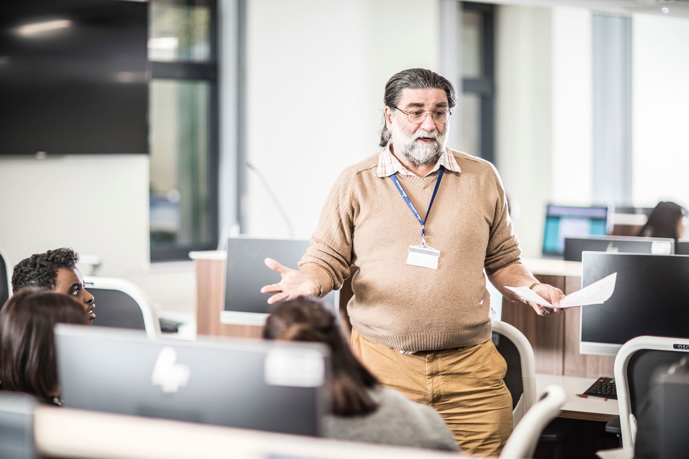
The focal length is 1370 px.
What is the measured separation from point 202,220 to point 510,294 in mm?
7031

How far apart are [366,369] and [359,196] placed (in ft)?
5.86

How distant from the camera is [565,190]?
13672 millimetres

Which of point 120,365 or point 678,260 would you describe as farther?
point 678,260

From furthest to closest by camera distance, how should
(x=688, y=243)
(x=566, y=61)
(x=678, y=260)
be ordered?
(x=566, y=61) → (x=688, y=243) → (x=678, y=260)

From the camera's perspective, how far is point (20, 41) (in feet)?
26.5

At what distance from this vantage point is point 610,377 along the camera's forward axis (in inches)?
204

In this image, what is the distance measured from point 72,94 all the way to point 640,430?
662cm

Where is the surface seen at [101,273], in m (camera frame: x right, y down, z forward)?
(-1.57, 0.28, 8.82)

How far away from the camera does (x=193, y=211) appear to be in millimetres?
10945

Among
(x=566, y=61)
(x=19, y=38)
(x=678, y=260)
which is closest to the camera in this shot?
(x=678, y=260)

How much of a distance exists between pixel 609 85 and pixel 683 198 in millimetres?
1500

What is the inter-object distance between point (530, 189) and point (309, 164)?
3.72 meters

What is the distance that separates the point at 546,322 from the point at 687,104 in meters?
9.38

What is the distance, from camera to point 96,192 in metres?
8.79

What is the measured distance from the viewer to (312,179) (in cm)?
1060

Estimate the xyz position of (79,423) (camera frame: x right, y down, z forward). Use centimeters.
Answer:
(-34, 25, 173)

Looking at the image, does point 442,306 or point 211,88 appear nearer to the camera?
point 442,306

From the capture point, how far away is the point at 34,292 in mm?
2762

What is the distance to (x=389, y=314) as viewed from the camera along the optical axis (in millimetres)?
3926

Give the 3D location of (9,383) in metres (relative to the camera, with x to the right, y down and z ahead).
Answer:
(-0.65, 0.30, 2.63)

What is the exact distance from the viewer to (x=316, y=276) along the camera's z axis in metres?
3.97

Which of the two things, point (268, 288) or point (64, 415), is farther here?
point (268, 288)
